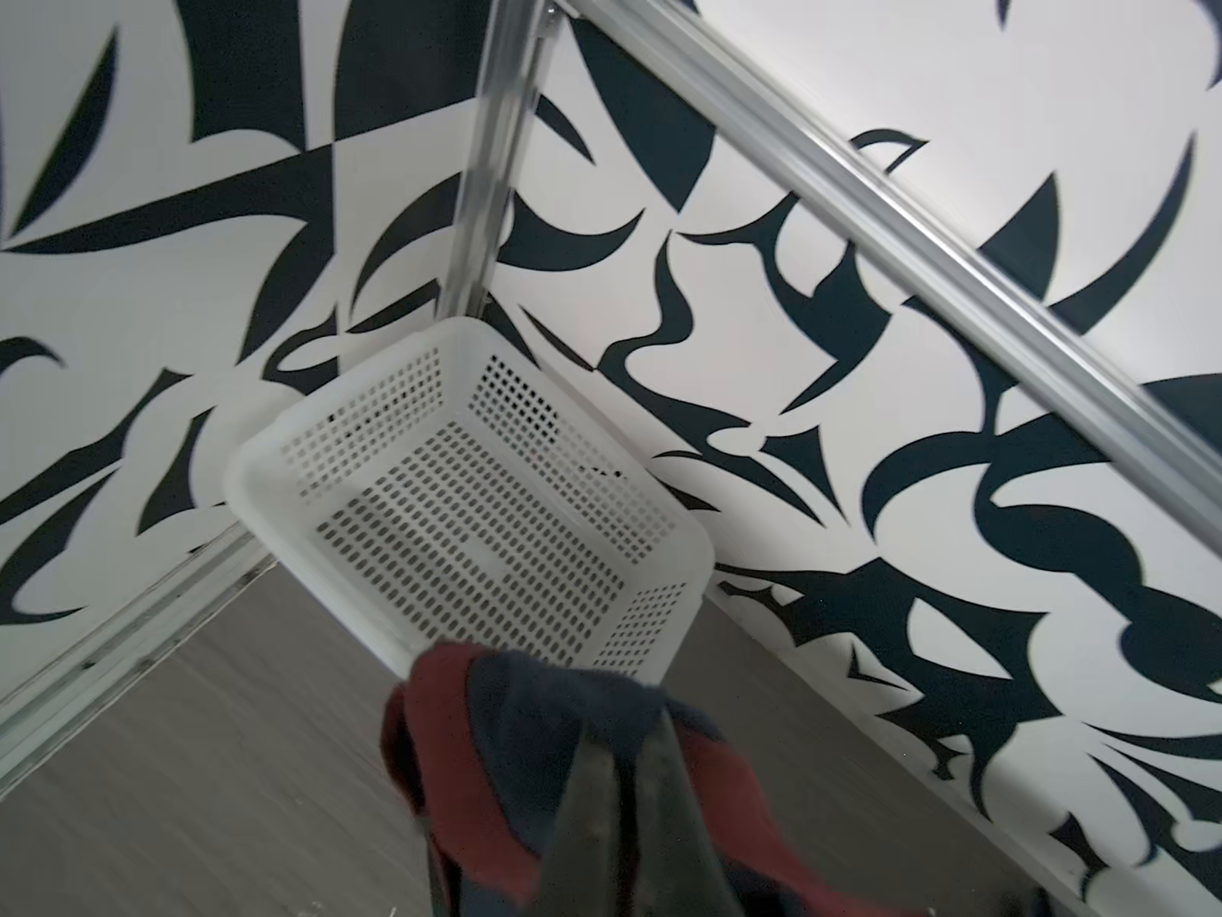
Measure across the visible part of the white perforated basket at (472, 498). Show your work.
Real size ≈ 27.5 cm
Edge pixels: (368, 648), (596, 421)
Apparent size = √((596 - 368)² + (648 - 421)²) = 322 px
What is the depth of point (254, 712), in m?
0.398
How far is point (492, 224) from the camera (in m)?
0.482
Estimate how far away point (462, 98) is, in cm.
38.0
